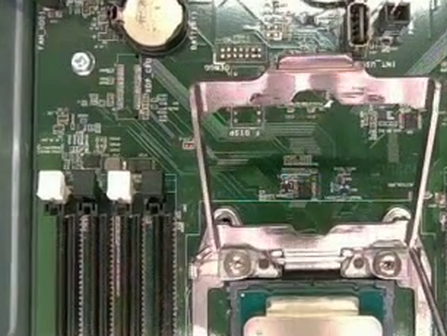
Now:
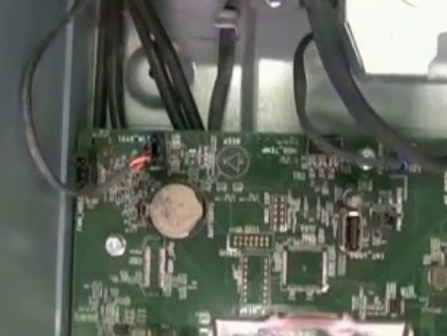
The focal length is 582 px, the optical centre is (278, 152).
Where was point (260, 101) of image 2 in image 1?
out of view
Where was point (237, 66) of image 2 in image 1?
out of view
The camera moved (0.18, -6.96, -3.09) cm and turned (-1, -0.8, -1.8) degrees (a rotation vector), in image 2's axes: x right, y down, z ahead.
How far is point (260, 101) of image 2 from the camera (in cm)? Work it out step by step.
Match in image 1: out of view, so can't triangulate
Estimated depth ≈ 23.5 cm
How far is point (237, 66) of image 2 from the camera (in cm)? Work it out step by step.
Match in image 1: out of view, so can't triangulate
Estimated depth ≈ 23.7 cm
